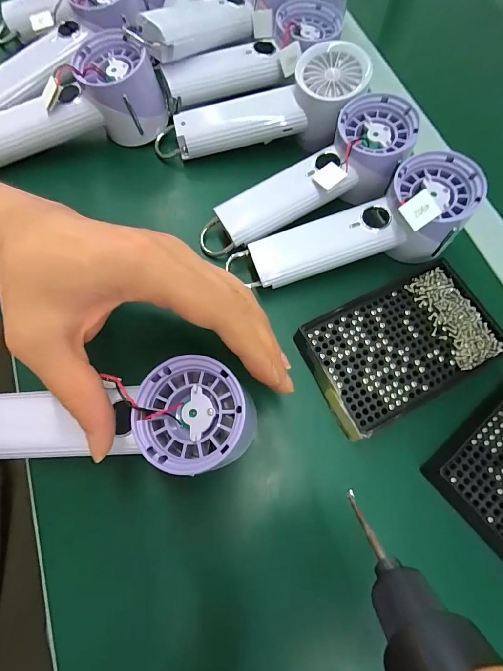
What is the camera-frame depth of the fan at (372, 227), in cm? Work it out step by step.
Opposite edges: (247, 287), (475, 163)
Physical size across the line of sight ≈ 20.4 cm
Size in pixels = √((475 − 247)² + (287 − 163)²) = 260 px
Focal length ≈ 330 px
Distance from the camera = focal length × physical size ÷ size in pixels = 330 × 20.4 ÷ 260 = 25.9 cm
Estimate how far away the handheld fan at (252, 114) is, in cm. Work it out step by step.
Opposite edges: (159, 156), (366, 53)
Physical size across the line of sight ≈ 21.5 cm
Size in pixels = √((366 − 159)² + (156 − 53)²) = 231 px
Distance from the camera = focal length × physical size ÷ size in pixels = 330 × 21.5 ÷ 231 = 30.7 cm
